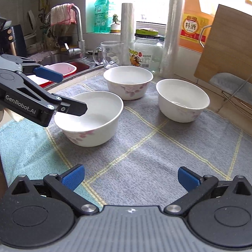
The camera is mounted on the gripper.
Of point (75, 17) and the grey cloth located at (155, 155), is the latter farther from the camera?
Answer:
No.
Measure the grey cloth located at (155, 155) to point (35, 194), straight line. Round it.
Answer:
18 centimeters.
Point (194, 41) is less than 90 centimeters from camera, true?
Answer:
Yes.
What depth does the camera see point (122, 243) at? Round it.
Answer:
4 centimeters.
